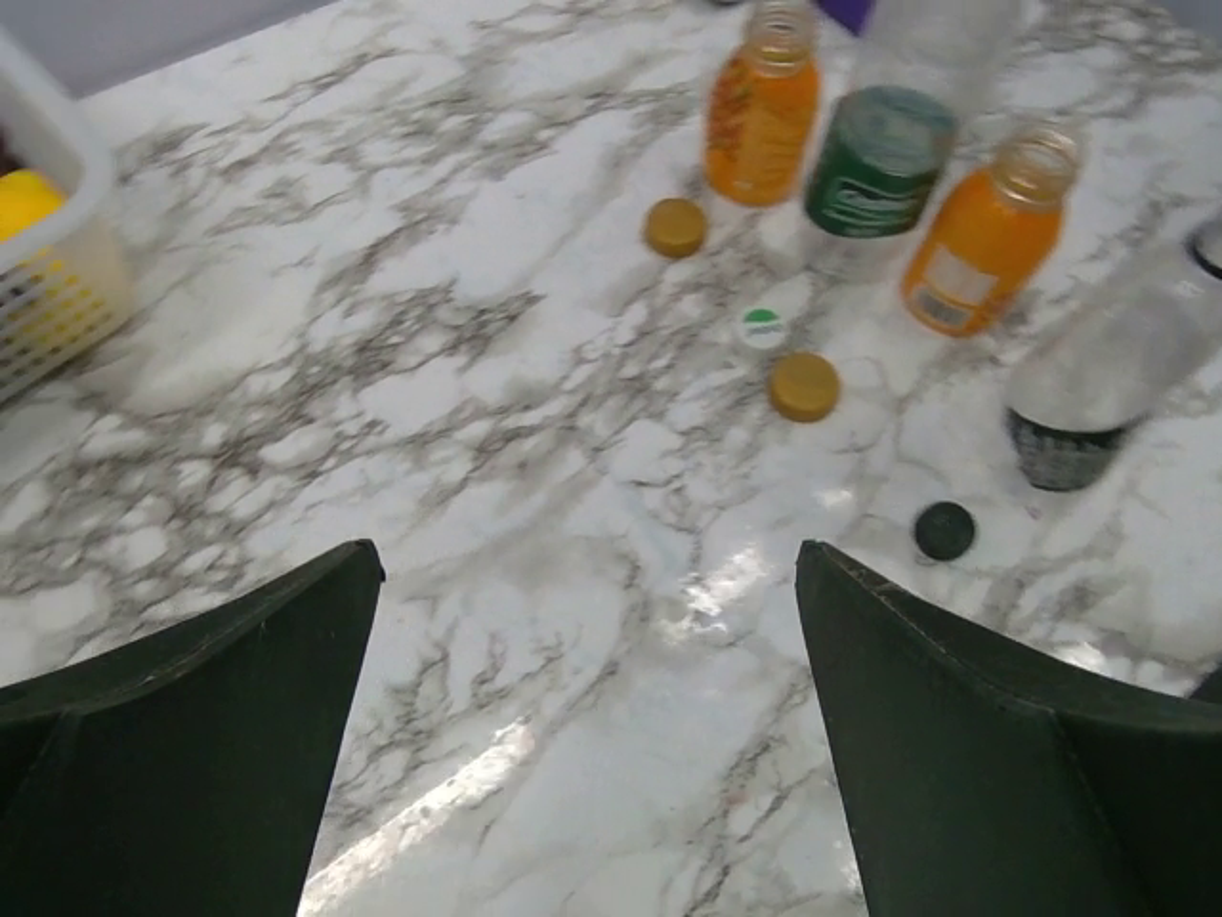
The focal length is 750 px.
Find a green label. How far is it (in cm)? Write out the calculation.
Position in the image: (888, 144)
Edges: (854, 236), (908, 91)
Size in the image = sqrt((908 - 854)^2 + (236 - 91)^2) = 155 px
True size ≈ 7.6 cm
Depth = focal length * true size / size in the image = 750 * 7.6 / 155 = 36.8 cm
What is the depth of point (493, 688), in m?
0.35
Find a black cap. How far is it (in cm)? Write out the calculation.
Position in the image: (944, 530)
Edges: (917, 545), (972, 518)
Size in the image = sqrt((972 - 917)^2 + (545 - 518)^2) = 61 px
True size ≈ 3.1 cm
Depth = focal length * true size / size in the image = 750 * 3.1 / 61 = 38.1 cm
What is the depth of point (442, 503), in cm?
39.4
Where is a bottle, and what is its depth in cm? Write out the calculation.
Position in the image: (766, 94)
Edges: (715, 90), (814, 110)
Size in the image = sqrt((814 - 715)^2 + (110 - 90)^2) = 101 px
True size ≈ 5.8 cm
Depth = focal length * true size / size in the image = 750 * 5.8 / 101 = 43.1 cm
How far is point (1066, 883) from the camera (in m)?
0.07
